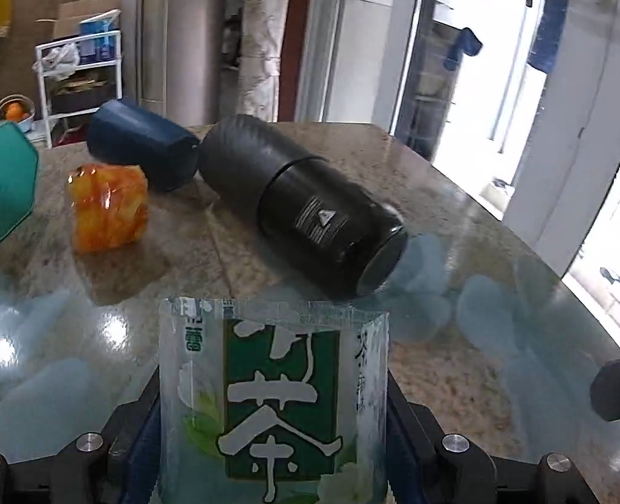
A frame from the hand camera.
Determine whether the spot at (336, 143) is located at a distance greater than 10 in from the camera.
Yes.
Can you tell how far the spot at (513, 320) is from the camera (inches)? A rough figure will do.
About 11 in.
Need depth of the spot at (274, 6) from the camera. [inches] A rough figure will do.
About 44 in.
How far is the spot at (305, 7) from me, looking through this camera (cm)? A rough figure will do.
About 123 cm.
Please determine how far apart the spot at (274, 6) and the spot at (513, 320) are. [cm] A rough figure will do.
About 129 cm.
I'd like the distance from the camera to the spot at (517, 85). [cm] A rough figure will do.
About 199 cm.
